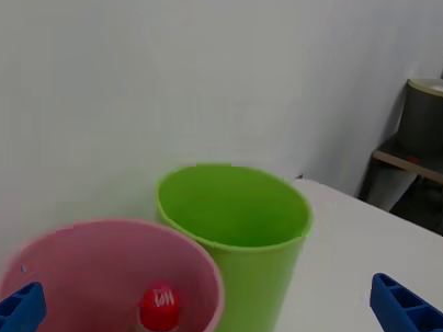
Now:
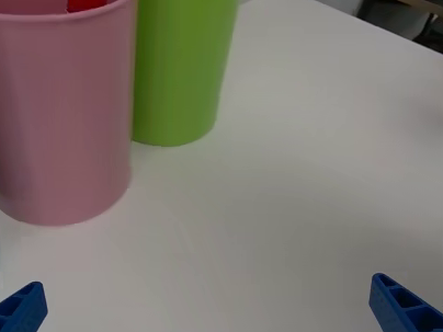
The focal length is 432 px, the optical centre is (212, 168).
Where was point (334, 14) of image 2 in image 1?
[356, 205]
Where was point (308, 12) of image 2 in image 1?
[331, 204]
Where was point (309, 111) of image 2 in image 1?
out of view
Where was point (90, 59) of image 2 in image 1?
out of view
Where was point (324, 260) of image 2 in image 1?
out of view
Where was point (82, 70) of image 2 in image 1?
out of view
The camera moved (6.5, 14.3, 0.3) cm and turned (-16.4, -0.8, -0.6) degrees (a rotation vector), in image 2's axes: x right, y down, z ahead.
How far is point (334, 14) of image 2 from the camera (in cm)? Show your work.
In image 1: (356, 205)
Lens distortion: small
Without the rotation = (356, 205) rotated by (16.4, 0.8, 0.6) degrees = (365, 82)
Shift in y = 82 - 14 = 68 px
Pixels from centre = 82 - 168 = -86 px
Depth = (focal length * move down - pixels from centre * move ahead) / shift = (432 * 14.3 - (-86) * 0.3) / 68 = (6177.6 - (-25.8)) / 68 = 6203.4 / 68 = 91.2 cm
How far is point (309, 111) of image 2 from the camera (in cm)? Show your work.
In image 1: out of view, so can't triangulate
Estimated depth ~ 63.2 cm
